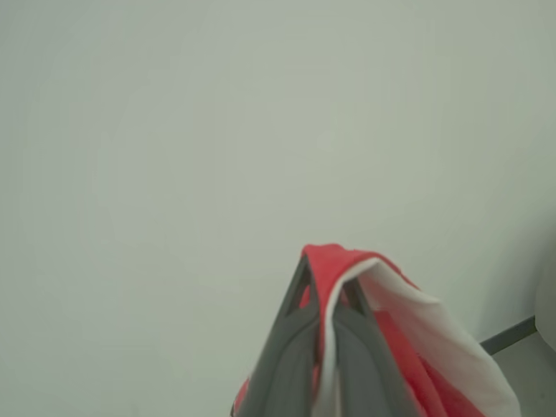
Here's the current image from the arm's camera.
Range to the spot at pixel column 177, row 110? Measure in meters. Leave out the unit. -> 0.427
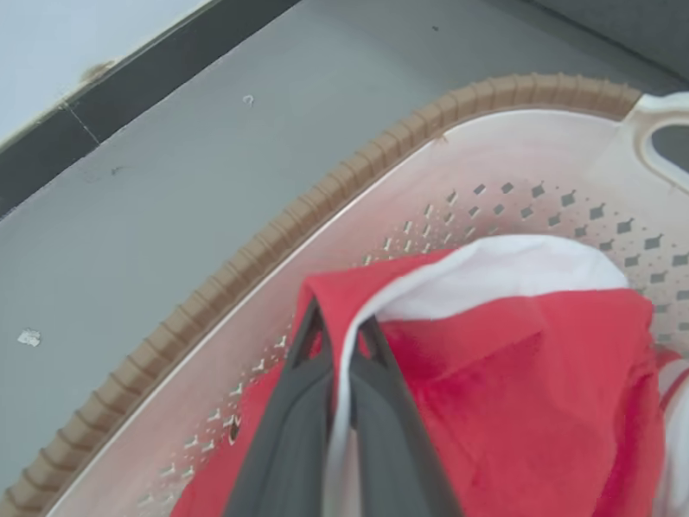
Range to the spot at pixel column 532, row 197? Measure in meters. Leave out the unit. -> 0.180
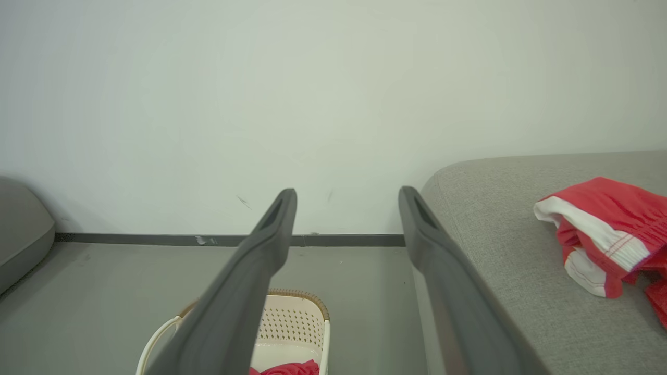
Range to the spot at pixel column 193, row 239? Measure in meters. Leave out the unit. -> 0.864
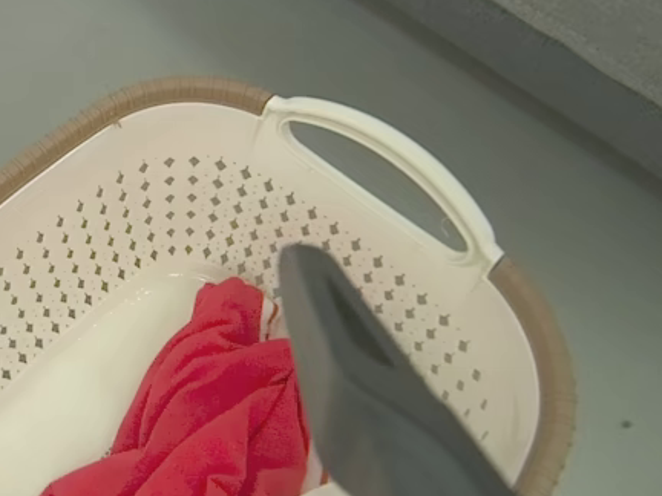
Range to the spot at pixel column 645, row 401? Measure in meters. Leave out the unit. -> 0.493
